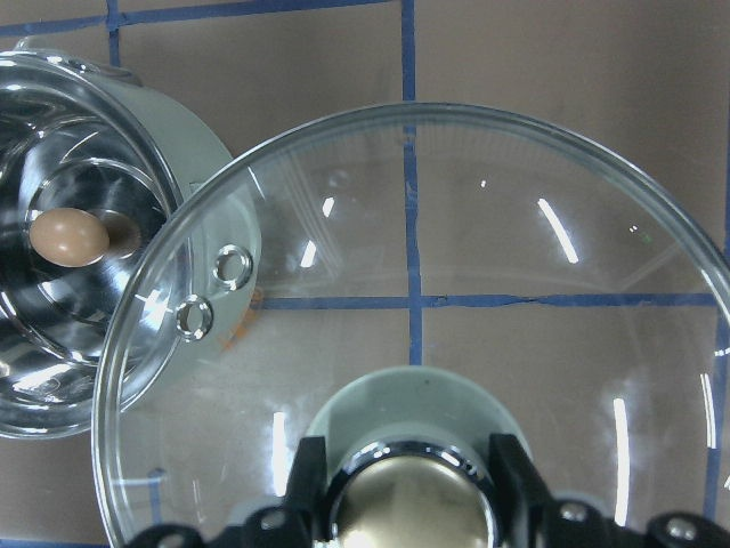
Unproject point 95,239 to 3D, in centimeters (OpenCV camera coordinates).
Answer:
(-19.9, -2.3, 37.9)

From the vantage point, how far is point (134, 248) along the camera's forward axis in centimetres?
41.0

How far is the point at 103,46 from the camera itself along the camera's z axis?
433 mm

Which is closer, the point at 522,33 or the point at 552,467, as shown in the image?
the point at 522,33

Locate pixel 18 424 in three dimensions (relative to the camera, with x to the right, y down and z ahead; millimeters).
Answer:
(-231, 101, 343)

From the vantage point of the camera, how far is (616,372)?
0.412 meters

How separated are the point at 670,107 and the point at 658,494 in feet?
0.985

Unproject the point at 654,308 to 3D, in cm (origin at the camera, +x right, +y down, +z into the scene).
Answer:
(21.5, 2.9, 40.2)

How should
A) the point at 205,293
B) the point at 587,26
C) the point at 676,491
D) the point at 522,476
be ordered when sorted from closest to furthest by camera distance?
the point at 522,476 → the point at 205,293 → the point at 587,26 → the point at 676,491

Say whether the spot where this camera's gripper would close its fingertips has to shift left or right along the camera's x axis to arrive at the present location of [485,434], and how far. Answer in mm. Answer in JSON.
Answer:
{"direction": "right", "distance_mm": 21}

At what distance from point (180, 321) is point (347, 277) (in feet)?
0.690

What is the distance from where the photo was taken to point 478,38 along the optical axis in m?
0.393

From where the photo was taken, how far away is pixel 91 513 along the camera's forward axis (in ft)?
1.622

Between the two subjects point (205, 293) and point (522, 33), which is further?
point (522, 33)

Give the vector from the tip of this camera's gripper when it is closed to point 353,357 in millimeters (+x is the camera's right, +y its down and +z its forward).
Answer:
(-26, 12, 276)

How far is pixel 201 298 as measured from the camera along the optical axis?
0.220 meters

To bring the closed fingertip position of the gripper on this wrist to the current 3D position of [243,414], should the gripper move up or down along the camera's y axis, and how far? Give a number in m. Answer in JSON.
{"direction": "down", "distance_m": 0.041}

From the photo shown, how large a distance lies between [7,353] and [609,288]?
1.502 ft

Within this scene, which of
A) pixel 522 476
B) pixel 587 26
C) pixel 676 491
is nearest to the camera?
pixel 522 476

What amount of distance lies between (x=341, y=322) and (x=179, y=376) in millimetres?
194

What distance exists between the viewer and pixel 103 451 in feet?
0.668

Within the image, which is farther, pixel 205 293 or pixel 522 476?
pixel 205 293

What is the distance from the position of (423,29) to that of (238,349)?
27.7cm

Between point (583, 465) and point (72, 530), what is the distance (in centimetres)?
47.2

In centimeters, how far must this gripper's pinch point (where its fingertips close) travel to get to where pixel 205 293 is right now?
11.3

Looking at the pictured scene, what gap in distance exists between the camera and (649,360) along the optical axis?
407 mm

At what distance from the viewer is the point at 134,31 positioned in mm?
428
